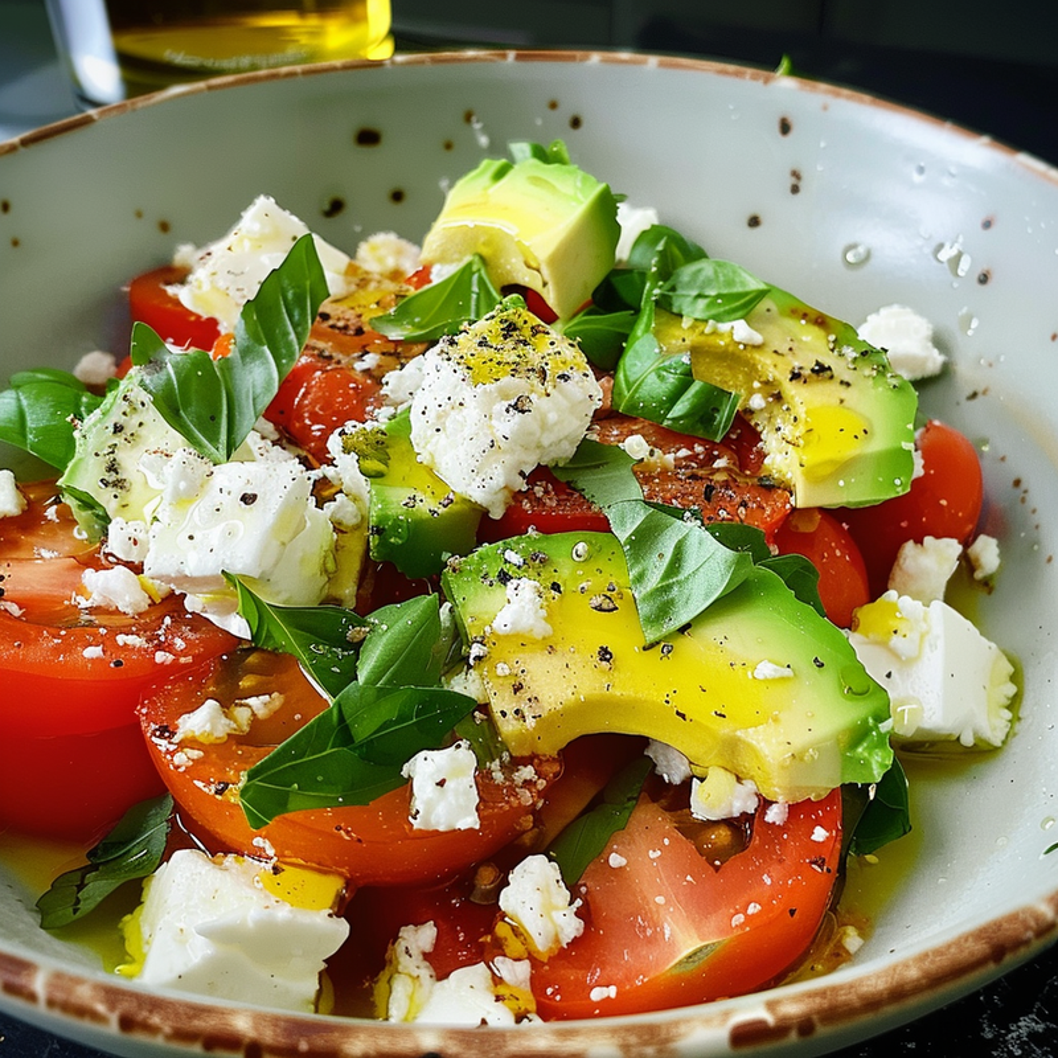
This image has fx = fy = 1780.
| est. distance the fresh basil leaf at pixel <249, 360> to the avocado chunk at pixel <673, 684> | 9.5 cm. |
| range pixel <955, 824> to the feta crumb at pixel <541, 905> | 7.0 cm. |
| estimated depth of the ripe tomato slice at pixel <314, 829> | 24.8 cm. |
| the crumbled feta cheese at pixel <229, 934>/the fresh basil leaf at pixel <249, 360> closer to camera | The crumbled feta cheese. |
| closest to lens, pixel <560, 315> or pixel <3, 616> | Pixel <3, 616>. |
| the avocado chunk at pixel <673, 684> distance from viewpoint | 25.0 cm. |
